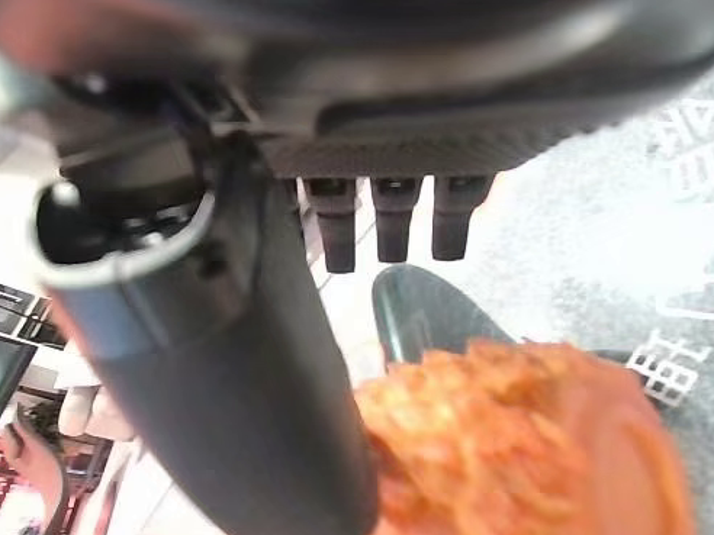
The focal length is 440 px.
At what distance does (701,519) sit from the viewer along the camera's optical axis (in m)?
0.108

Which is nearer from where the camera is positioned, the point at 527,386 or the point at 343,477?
the point at 343,477

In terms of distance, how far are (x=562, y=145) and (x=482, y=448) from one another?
16.8cm

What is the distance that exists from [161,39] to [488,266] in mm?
200

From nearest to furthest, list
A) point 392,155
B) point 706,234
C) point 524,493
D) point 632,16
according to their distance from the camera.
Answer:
1. point 632,16
2. point 392,155
3. point 524,493
4. point 706,234

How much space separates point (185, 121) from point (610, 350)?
151 millimetres

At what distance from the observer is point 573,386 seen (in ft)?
0.360

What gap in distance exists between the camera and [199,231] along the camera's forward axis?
4.9 centimetres

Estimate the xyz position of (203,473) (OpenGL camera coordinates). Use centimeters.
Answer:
(-2.3, -3.1, -6.4)

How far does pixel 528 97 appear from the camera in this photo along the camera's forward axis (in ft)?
0.165

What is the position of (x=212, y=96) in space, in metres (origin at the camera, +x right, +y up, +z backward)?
(-0.016, 0.019, -0.050)

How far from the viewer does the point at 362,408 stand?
0.373ft

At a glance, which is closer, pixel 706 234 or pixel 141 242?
pixel 141 242

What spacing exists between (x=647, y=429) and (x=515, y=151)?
0.095 metres

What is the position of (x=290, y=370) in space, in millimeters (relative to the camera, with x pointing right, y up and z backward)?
(-10, -15, -62)

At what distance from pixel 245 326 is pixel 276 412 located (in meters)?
0.016

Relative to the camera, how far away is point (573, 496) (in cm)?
9.6

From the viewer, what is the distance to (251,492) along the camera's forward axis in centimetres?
6.7

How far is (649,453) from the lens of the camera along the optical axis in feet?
0.367

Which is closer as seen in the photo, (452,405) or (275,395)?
(275,395)

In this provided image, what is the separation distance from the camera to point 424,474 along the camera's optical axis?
10.1 cm

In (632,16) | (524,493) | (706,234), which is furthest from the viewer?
(706,234)
